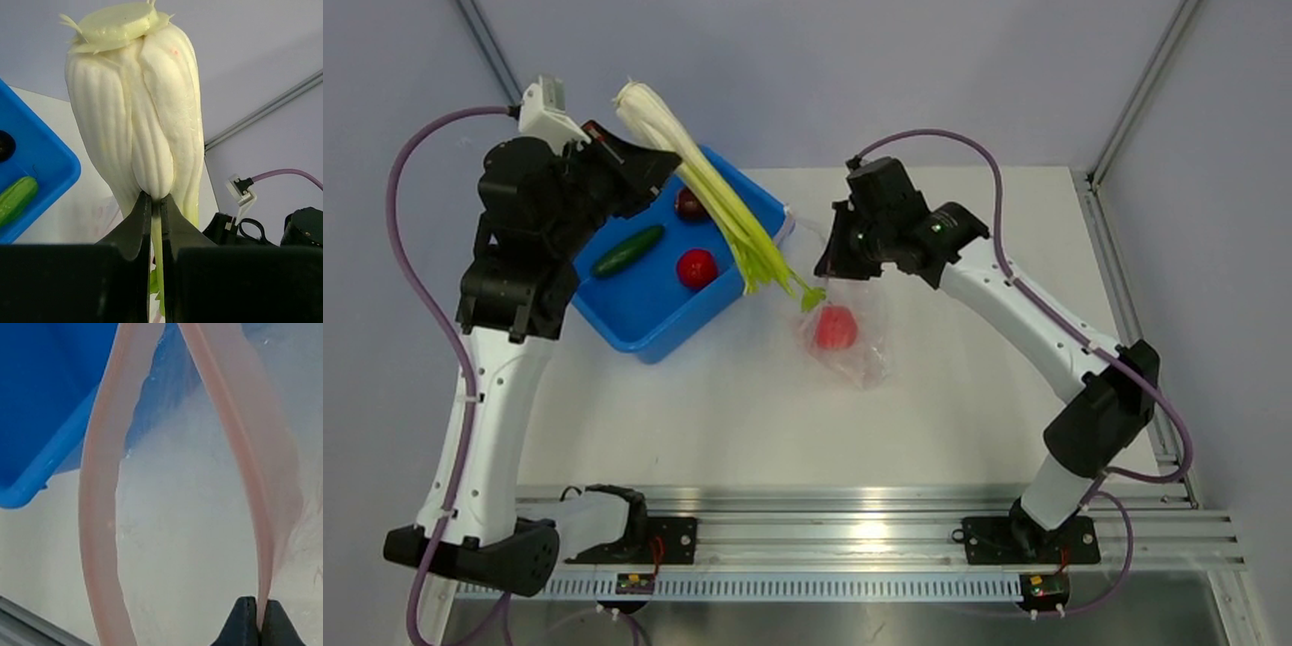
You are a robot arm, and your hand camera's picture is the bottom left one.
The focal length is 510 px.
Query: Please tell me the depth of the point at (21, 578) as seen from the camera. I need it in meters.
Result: 0.646 meters.
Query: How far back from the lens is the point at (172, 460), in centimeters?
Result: 47.2 centimeters.
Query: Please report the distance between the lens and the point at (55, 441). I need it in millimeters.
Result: 377 millimeters.
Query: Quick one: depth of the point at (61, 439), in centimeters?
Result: 37.2 centimeters.
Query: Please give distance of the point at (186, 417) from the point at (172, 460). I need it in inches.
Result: 1.6 inches.
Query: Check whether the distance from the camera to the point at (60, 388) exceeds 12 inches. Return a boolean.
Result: True
